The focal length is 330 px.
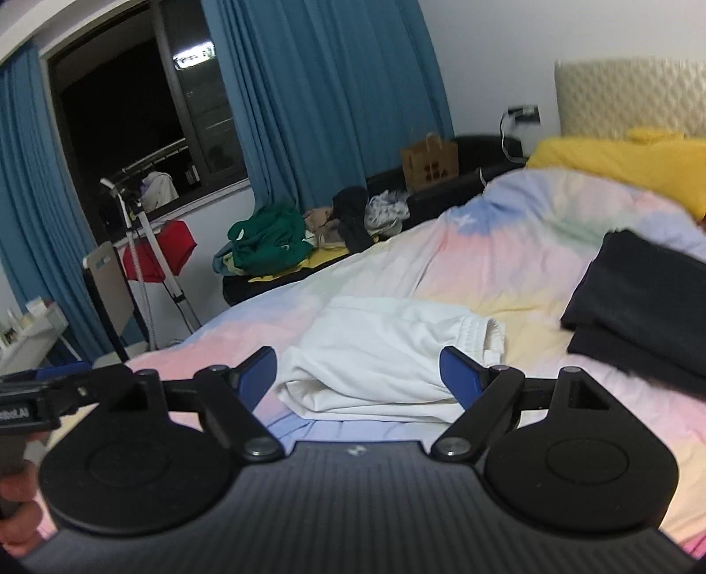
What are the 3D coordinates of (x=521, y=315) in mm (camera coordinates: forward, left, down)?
(539, -290, 71)

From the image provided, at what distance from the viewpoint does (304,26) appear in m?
1.49

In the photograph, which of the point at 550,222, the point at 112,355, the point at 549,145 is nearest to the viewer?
the point at 550,222

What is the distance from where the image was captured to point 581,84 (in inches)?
37.59

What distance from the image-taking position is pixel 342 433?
0.44m

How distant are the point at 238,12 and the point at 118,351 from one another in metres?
1.86

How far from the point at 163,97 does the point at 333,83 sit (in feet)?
3.56

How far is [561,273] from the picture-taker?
0.58 metres

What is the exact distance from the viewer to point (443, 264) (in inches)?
29.74

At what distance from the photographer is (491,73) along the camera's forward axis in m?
1.52

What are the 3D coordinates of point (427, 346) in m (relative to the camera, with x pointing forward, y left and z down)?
(0.424, -0.089, 0.093)

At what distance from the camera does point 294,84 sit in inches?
63.75

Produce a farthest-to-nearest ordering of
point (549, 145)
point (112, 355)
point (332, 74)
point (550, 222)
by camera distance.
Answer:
point (332, 74) > point (112, 355) > point (549, 145) > point (550, 222)

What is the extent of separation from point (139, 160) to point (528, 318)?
7.380 ft

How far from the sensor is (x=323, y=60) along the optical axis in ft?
5.29

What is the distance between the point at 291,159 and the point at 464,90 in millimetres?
1184

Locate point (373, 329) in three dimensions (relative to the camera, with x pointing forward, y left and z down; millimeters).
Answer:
(478, -18, 77)

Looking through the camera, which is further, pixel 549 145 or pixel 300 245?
pixel 300 245

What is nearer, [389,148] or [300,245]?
[300,245]

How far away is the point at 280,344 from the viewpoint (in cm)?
65.3

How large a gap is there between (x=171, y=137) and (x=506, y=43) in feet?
6.71

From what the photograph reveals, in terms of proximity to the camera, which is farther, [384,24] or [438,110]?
[438,110]

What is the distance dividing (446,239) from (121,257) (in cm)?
187.7
